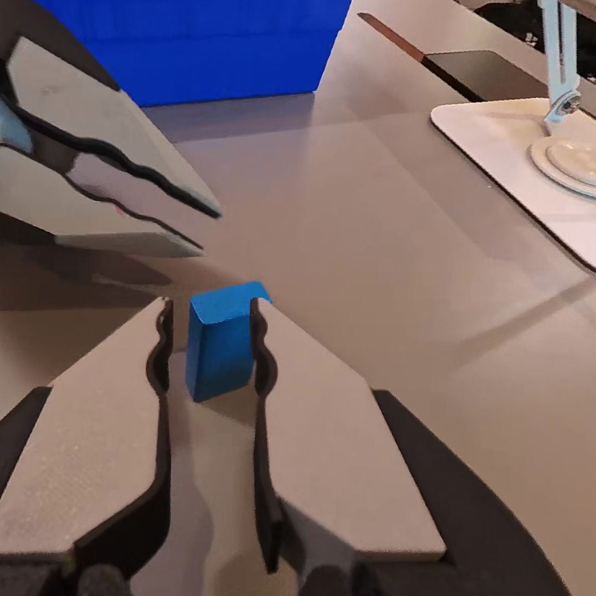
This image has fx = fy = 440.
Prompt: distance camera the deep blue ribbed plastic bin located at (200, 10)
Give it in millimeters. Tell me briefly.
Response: Somewhere near 321mm.

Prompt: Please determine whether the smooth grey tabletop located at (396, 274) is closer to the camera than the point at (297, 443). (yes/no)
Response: No

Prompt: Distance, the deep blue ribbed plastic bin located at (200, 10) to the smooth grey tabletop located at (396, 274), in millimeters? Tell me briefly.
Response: Best guess: 230mm.

